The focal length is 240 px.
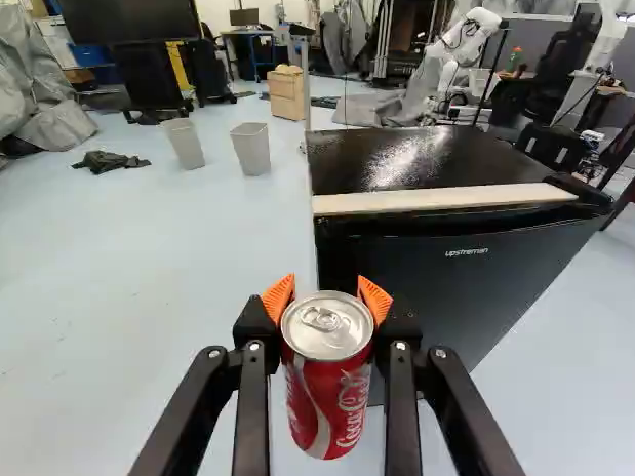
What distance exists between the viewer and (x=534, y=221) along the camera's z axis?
0.382 metres

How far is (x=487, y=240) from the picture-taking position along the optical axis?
370 millimetres

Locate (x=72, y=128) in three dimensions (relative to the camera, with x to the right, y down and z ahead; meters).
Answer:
(-2.958, -1.319, 3.057)

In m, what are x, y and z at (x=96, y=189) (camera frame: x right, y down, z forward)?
(-1.890, -0.416, 2.180)

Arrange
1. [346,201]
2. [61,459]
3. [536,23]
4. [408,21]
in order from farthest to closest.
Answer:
[408,21] → [536,23] → [61,459] → [346,201]

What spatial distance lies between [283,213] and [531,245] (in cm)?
155.3

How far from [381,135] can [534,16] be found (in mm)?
3300

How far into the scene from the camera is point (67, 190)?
2.193 metres

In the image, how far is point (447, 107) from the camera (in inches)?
86.76

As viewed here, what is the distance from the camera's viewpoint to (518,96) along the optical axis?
226.2 centimetres

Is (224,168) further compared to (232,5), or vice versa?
(232,5)

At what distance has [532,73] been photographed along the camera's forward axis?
7.147ft

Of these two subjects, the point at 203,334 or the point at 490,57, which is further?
the point at 490,57

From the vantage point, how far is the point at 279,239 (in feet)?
5.208

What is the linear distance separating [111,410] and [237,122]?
3.621 meters

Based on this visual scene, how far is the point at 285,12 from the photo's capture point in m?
6.308

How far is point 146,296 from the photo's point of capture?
1.262 m

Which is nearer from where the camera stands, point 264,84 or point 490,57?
point 490,57

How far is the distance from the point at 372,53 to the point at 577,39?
4.446 m

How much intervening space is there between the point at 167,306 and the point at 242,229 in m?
0.649

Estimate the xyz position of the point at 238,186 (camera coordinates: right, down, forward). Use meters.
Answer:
(-0.673, -0.441, 2.154)

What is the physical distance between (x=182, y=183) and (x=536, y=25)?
376.9cm

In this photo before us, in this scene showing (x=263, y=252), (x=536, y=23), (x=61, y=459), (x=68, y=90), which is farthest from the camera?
(x=68, y=90)
